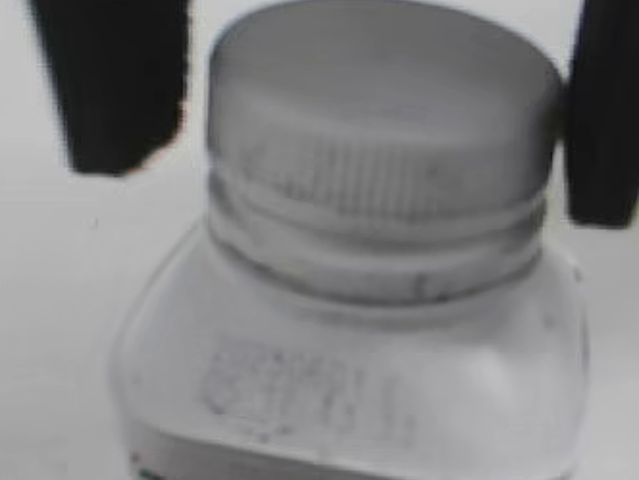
Query: Depth reading at pixel column 258, row 423? Use m.
Result: 0.086 m
Query: How long would a straight line from pixel column 289, row 340 to pixel column 374, row 253 be? Use m.
Result: 0.012 m
Query: Say which is nearer to the lens: pixel column 305, row 338 or pixel column 49, row 162.
Result: pixel column 305, row 338
Query: Distance of pixel column 258, row 423 relative to pixel column 305, row 338? Use m.
Result: 0.009 m
Query: what's the real distance pixel column 303, row 444 to pixel column 49, row 162
Use m.
Result: 0.285 m
Query: How much farther into the scene does pixel column 101, row 203 lie than pixel column 303, row 444? Use m.
Result: 0.243 m
